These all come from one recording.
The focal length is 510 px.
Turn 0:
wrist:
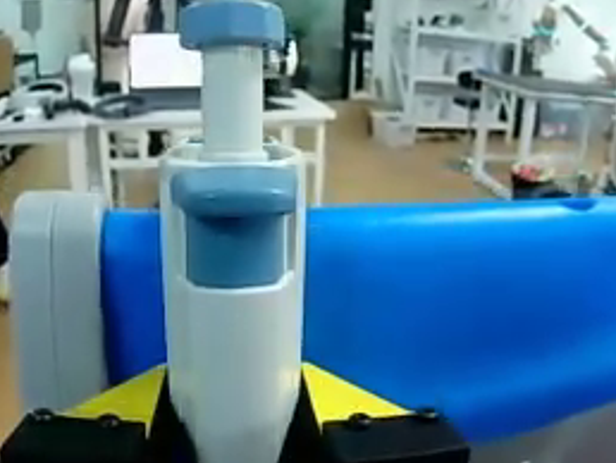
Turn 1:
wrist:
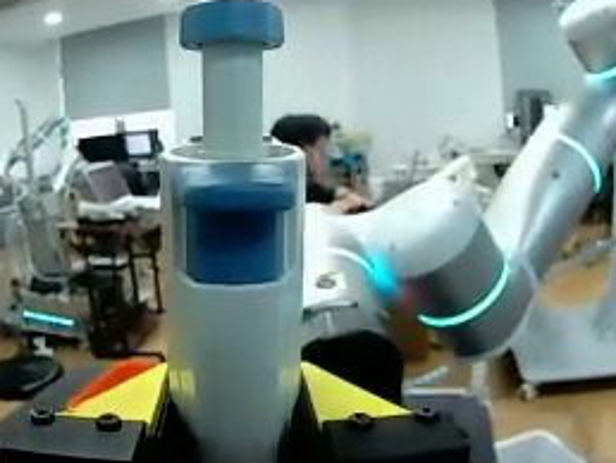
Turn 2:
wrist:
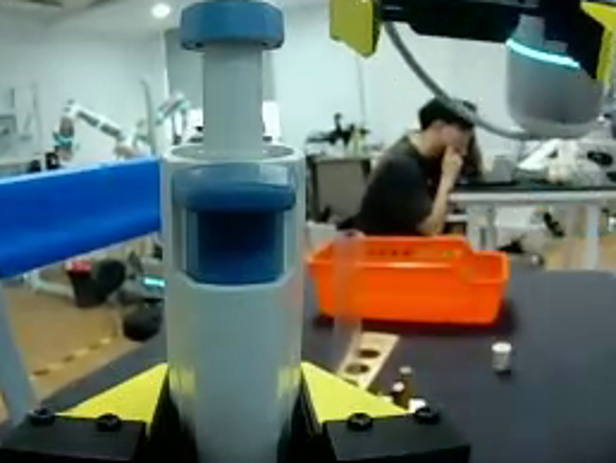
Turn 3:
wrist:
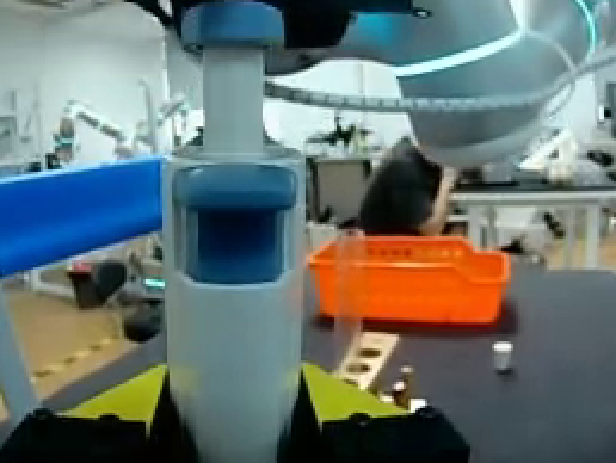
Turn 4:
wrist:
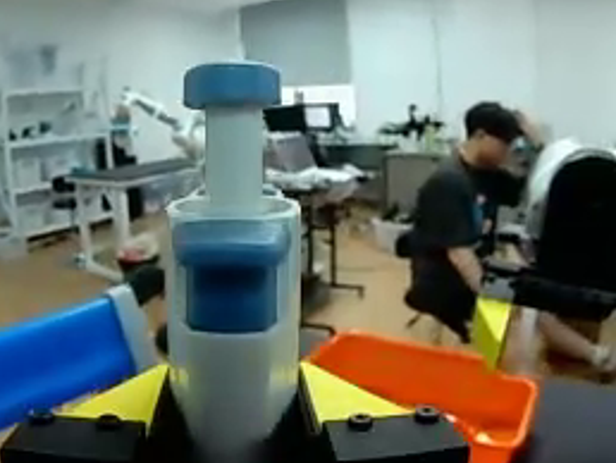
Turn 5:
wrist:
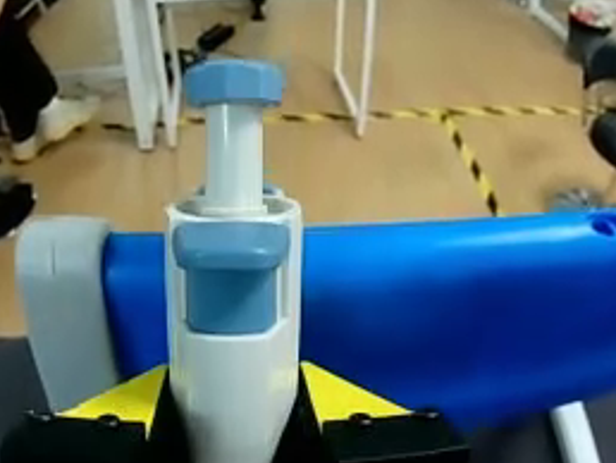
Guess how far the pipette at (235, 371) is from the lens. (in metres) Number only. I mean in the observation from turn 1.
0.082
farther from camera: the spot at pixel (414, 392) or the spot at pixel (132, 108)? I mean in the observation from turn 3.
spot at pixel (132, 108)
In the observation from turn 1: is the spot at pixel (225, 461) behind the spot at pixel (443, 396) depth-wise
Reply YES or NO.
NO.
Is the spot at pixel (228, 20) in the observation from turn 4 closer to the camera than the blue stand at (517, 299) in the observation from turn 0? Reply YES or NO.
NO.
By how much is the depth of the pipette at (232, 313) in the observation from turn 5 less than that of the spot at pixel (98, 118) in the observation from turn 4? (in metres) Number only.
4.728
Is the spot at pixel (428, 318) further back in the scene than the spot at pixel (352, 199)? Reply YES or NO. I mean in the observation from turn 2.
NO.
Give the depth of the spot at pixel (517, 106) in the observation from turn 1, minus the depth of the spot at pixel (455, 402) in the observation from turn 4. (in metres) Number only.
4.297
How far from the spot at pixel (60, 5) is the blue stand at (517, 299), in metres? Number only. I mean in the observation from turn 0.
5.886
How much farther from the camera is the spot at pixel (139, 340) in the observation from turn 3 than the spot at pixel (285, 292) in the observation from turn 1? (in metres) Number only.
1.693
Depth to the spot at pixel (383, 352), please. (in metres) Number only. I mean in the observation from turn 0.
0.121
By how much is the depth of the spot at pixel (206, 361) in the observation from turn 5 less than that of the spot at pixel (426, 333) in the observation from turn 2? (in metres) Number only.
0.595
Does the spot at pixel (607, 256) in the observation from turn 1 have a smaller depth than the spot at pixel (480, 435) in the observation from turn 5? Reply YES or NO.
NO.
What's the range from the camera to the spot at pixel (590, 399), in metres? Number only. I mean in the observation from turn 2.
0.452
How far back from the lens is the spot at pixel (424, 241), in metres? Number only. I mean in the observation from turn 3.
0.824
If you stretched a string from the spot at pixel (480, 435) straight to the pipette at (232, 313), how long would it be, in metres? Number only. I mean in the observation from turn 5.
0.337
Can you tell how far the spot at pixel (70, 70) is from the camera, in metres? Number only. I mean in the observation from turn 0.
1.515
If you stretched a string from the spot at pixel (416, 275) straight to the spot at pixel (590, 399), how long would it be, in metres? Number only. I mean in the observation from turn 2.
0.304
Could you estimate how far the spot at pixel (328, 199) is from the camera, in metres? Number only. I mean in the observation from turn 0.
2.976
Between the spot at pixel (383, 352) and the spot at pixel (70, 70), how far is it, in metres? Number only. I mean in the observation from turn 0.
1.712
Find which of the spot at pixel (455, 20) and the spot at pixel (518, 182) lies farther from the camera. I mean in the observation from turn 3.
spot at pixel (518, 182)
